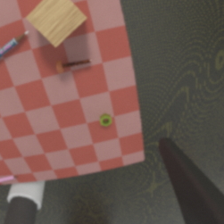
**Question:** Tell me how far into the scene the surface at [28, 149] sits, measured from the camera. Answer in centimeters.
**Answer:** approx. 34.8 cm

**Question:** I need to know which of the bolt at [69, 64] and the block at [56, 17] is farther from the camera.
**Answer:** the bolt

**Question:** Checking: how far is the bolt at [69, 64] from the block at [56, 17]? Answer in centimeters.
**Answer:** approx. 8.3 cm

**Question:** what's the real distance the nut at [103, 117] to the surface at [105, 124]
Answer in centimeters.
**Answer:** approx. 1.5 cm

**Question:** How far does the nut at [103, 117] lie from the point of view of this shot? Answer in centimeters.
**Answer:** approx. 32.4 cm

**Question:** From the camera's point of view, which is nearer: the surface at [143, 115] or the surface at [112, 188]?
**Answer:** the surface at [143, 115]

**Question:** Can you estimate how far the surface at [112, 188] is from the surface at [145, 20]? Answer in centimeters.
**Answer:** approx. 137.9 cm

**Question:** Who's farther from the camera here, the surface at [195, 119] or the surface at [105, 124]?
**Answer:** the surface at [195, 119]

